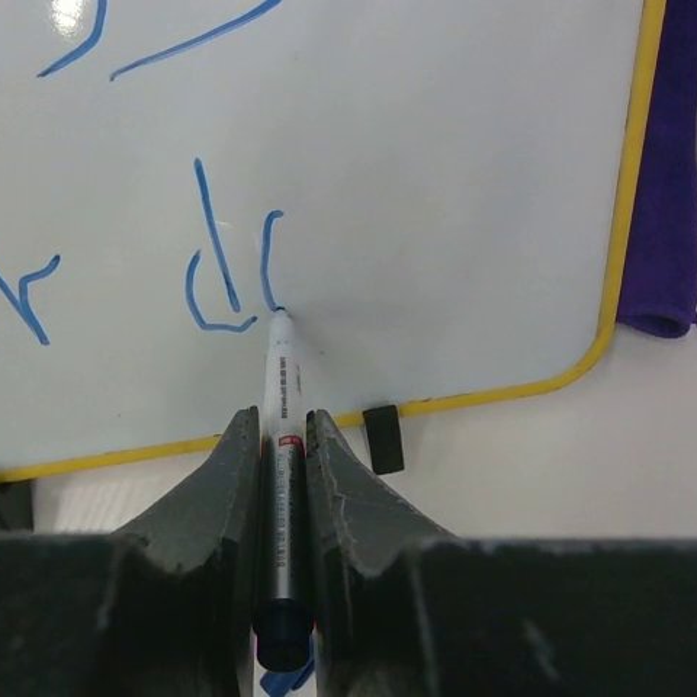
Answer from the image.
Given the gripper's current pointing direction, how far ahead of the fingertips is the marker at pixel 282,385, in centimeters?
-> 1.2 cm
